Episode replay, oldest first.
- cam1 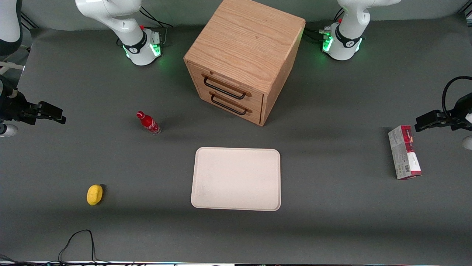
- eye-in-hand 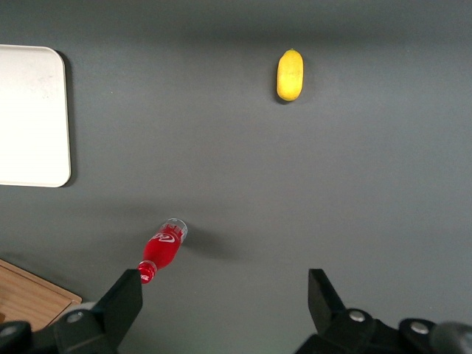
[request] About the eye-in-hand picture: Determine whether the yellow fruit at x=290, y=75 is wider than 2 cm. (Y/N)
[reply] Y
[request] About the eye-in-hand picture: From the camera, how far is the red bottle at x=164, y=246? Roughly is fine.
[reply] 48 cm
